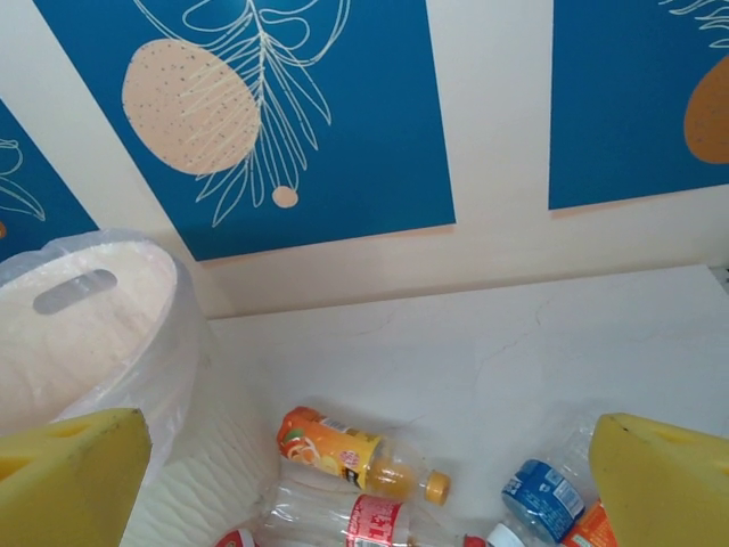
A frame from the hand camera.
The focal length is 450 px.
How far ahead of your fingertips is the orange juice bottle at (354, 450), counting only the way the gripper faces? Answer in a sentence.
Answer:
For the fingertips to be even with the orange juice bottle at (354, 450), the arm must advance 28.0 centimetres.
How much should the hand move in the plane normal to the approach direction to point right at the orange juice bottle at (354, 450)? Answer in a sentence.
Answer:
In the end effector's frame, pointing the fingers straight at the orange juice bottle at (354, 450) calls for a shift of 1.2 centimetres left and 32.0 centimetres down.
